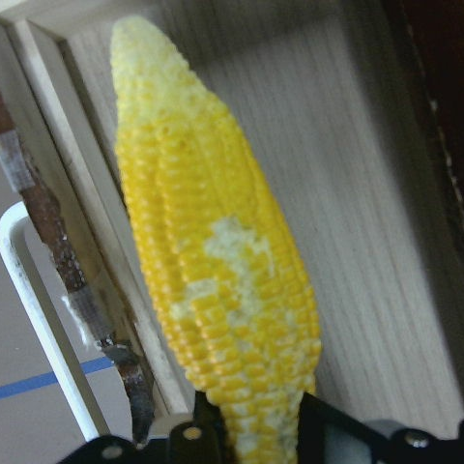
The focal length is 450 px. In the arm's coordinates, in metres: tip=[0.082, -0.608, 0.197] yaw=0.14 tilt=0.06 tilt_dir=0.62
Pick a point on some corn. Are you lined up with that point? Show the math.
Corn: pixel (226, 277)
Where the gripper would land: (248, 394)
Offset right in the picture ≈ -0.009 m
Offset up in the picture ≈ 0.049 m
Picture right, in the arm's axes = (cos(yaw), sin(yaw)) = (cos(0.14), sin(0.14)) = (0.990, 0.140)
Picture up, in the arm's axes = (-sin(yaw), cos(yaw)) = (-0.140, 0.990)
Move = offset right * picture right + offset up * picture up = -0.009 * (0.990, 0.140) + 0.049 * (-0.140, 0.990) = (-0.016, 0.047) m
New position = tip + move = (0.082, -0.608) + (-0.016, 0.047) = (0.066, -0.561) m
Length of the move = sqrt((-0.016)^2 + 0.047^2) = 0.050 m
Lined up (within 0.02 m)? 0.050 >= 0.02, so no
